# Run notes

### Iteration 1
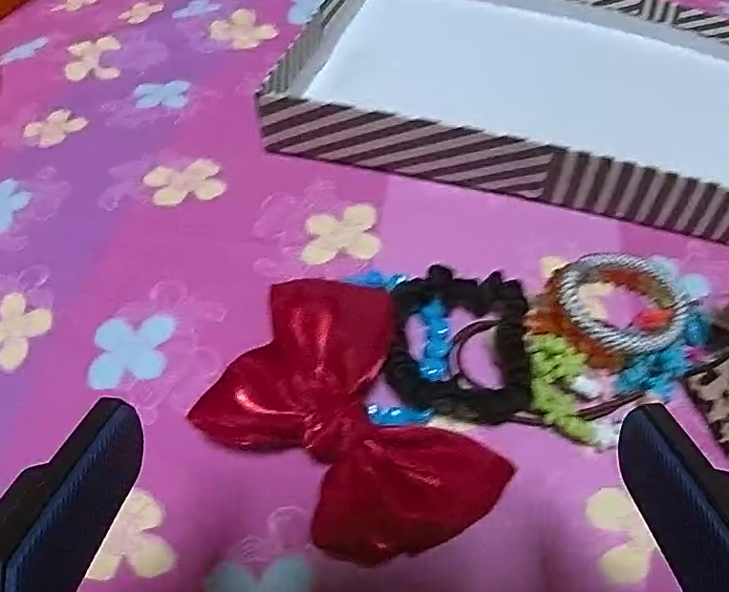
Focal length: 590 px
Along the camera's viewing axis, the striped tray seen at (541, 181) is 268 millimeters out.
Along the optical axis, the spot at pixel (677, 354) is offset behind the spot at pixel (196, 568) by 33 millimeters.

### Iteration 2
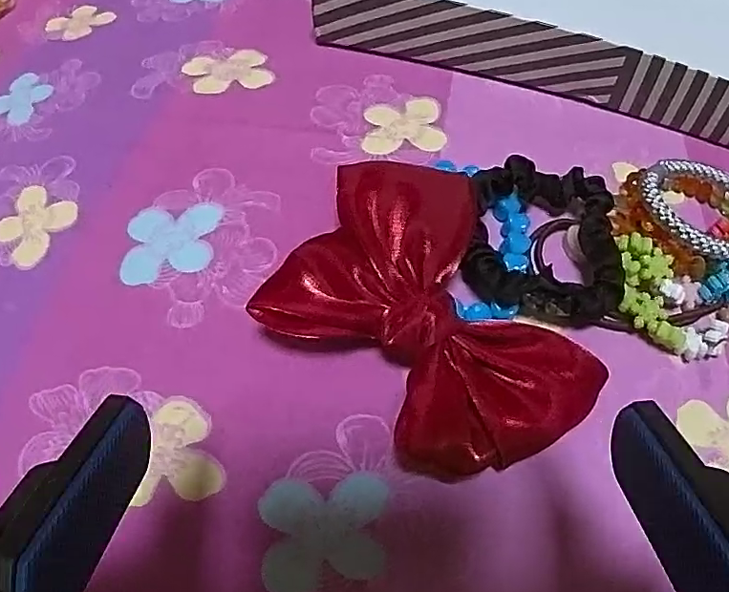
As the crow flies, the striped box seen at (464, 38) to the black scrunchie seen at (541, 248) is 107 millimeters.

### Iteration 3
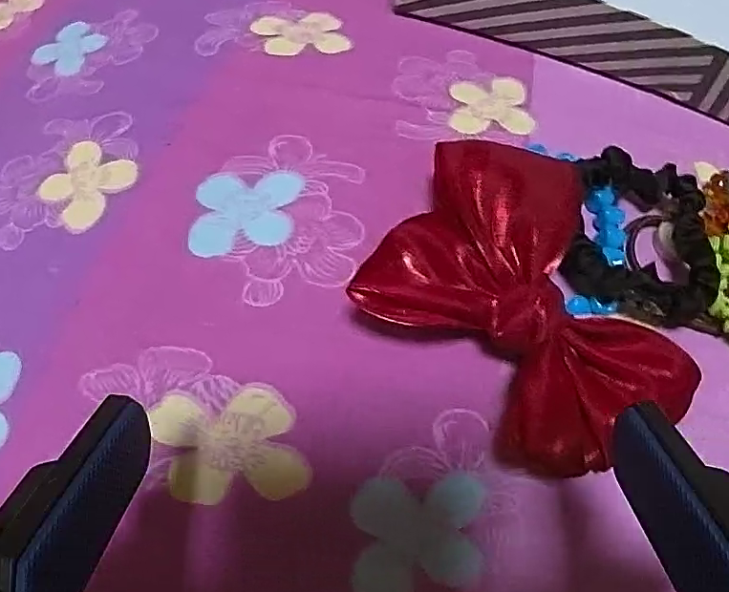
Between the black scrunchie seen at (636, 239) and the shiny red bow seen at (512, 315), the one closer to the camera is the shiny red bow.
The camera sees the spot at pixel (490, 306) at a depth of 157 millimeters.
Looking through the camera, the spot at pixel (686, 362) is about 157 millimeters away.

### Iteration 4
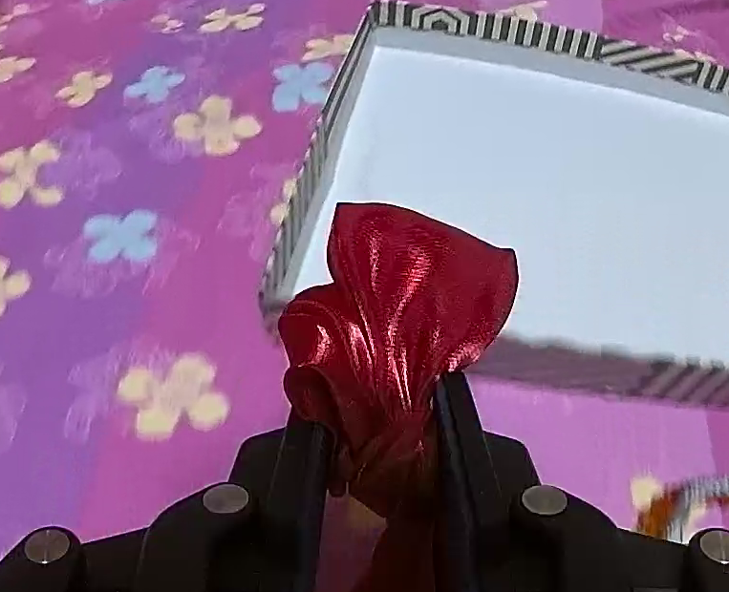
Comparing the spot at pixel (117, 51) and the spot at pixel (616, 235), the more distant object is the spot at pixel (117, 51).
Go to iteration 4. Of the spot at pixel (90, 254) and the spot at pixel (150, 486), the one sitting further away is the spot at pixel (90, 254).

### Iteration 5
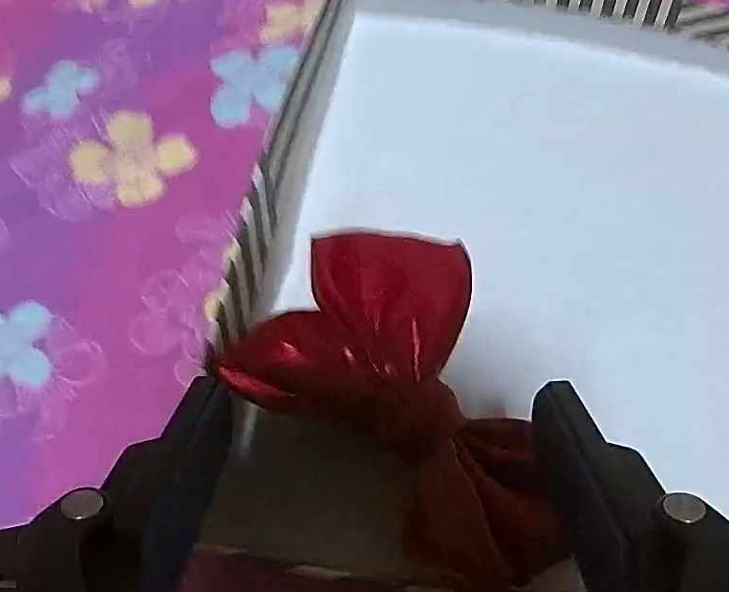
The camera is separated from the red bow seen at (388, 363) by 145 millimeters.
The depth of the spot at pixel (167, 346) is 175 millimeters.

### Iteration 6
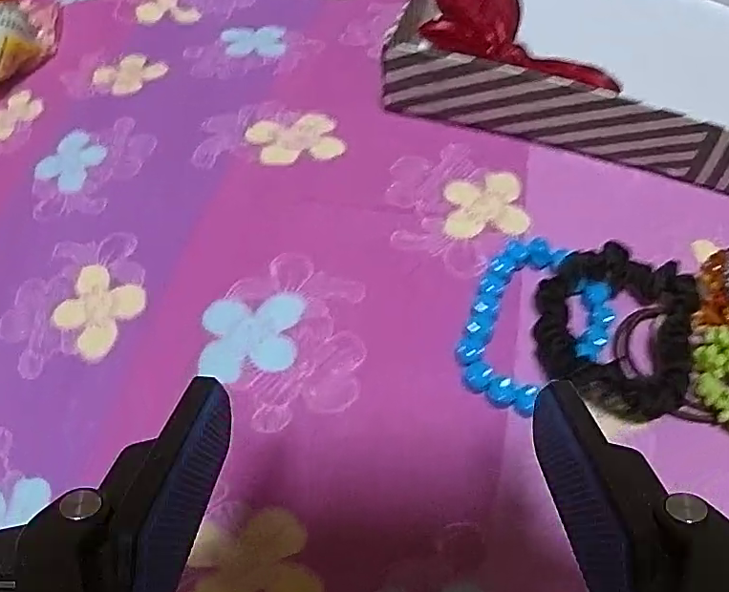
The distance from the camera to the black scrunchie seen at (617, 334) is 198 millimeters.
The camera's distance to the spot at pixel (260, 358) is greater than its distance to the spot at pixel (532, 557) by 39 millimeters.
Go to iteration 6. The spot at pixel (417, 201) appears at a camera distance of 235 millimeters.
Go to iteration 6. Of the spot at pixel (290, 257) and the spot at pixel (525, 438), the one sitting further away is the spot at pixel (290, 257).
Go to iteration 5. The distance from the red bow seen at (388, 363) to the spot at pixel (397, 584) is 59 millimeters.
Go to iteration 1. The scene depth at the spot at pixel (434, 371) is 216 millimeters.
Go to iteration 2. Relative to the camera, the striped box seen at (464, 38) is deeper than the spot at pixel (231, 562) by 95 millimeters.
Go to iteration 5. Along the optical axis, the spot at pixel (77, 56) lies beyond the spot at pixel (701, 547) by 180 millimeters.
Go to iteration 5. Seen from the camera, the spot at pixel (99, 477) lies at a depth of 155 millimeters.
